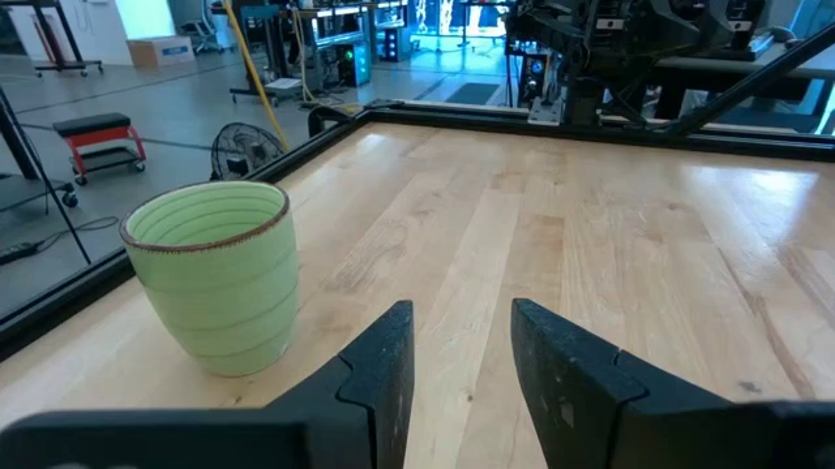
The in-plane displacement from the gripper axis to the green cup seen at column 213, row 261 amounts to 114 mm to the left and 26 mm down.
